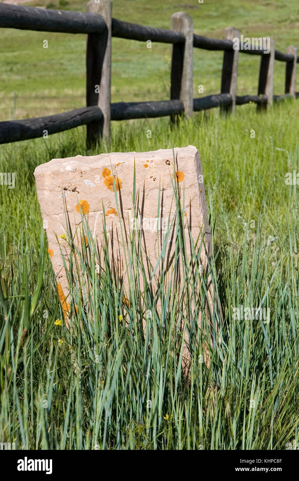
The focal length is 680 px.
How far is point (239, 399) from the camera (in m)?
1.824
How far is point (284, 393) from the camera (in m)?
1.894
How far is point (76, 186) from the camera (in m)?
2.118
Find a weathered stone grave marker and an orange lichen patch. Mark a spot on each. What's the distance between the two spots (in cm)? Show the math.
Weathered stone grave marker: at (100, 193), depth ≈ 211.4 cm
Orange lichen patch: at (63, 300), depth ≈ 215.5 cm
Offset in the image plane ≈ 35.5 cm
Depth offset = 215.5 − 211.4 = 4.1 cm
Total distance = √(offset in the image plane² + depth offset²) = √(35.5² + 4.1²) = 35.7 cm
